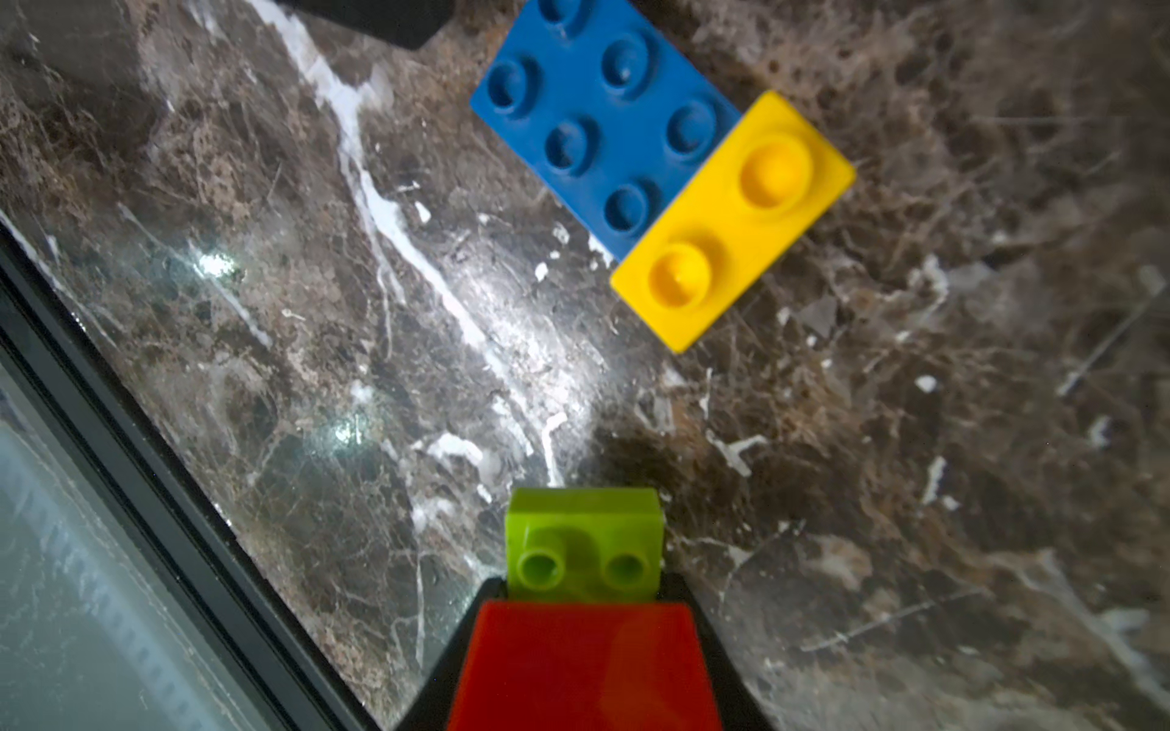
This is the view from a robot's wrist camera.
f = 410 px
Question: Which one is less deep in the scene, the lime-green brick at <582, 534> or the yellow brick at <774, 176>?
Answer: yellow brick

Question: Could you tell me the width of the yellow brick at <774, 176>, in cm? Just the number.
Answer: 1.6

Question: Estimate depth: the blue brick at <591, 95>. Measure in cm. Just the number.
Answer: 7.7

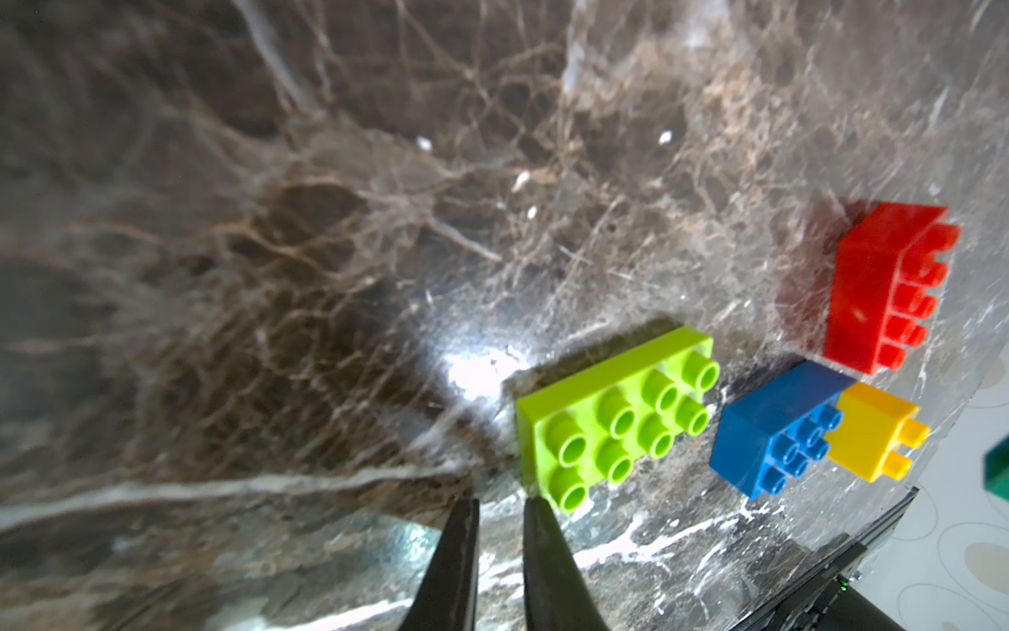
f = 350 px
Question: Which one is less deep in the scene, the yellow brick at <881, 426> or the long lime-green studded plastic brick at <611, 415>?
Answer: long lime-green studded plastic brick

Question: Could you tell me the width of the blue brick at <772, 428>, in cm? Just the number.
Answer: 3.7

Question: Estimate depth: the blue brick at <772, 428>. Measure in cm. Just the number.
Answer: 13.4

